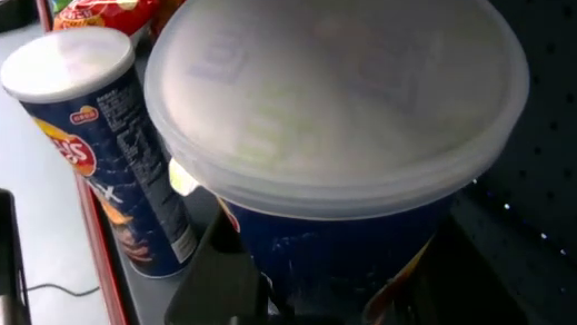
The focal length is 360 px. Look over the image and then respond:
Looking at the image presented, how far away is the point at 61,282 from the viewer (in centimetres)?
122.4

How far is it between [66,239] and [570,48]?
4.988ft

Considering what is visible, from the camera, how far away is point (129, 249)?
0.949ft

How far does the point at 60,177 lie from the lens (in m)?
1.518

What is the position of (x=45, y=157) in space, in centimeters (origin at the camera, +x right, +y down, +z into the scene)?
(-107.0, -2.2, 160.4)

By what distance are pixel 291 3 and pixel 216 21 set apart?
0.57 inches

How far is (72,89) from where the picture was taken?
0.181 m

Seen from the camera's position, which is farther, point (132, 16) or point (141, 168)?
point (132, 16)

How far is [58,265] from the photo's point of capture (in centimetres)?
126.4

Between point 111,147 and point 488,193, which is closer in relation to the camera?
point 111,147

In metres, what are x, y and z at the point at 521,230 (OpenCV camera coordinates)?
(0.188, 0.055, 0.287)

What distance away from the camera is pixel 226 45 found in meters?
0.063

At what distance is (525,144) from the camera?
262 millimetres

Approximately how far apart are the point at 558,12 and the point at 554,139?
0.083 meters

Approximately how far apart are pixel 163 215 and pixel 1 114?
82.16 inches

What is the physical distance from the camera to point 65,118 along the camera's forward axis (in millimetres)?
191

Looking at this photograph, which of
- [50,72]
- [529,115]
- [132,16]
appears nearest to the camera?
[50,72]

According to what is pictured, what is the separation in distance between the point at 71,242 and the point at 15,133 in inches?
31.14

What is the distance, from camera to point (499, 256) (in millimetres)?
305

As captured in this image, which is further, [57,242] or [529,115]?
[57,242]

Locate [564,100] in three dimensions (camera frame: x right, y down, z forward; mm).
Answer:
(176, -39, 226)

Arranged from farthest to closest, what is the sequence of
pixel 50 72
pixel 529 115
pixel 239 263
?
pixel 529 115, pixel 50 72, pixel 239 263
